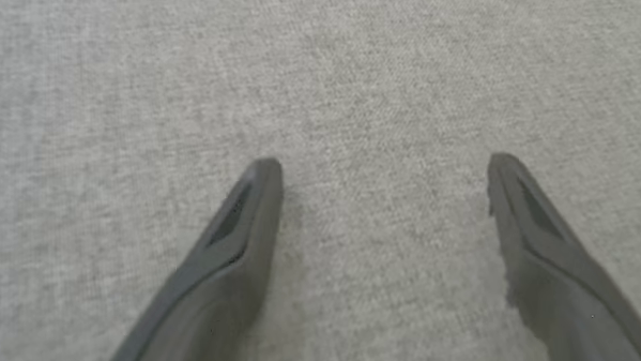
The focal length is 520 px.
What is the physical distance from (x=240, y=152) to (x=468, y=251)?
0.050 m

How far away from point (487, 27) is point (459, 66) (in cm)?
2.1

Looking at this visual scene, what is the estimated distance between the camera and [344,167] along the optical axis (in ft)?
0.360

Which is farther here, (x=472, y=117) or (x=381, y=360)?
(x=472, y=117)

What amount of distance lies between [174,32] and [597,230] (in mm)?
106

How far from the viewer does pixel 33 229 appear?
97 millimetres

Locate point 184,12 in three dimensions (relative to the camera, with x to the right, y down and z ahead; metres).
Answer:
(-0.034, -0.042, 0.131)

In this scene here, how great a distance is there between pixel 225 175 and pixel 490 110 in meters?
0.064

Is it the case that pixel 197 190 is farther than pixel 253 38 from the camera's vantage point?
No

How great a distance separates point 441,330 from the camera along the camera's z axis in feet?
0.310

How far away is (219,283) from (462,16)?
102 millimetres

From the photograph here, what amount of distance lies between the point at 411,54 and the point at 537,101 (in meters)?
0.034

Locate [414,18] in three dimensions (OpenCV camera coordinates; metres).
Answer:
(0.026, -0.044, 0.138)

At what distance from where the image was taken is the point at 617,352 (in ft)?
0.203

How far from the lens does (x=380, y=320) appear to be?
3.71 inches

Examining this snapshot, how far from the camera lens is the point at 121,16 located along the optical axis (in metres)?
0.128

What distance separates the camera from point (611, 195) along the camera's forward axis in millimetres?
113

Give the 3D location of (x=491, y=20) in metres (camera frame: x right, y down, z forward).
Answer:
(0.049, -0.045, 0.142)

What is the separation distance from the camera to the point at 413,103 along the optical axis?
12.1 centimetres

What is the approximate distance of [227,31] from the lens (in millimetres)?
128

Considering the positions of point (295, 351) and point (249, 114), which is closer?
point (295, 351)
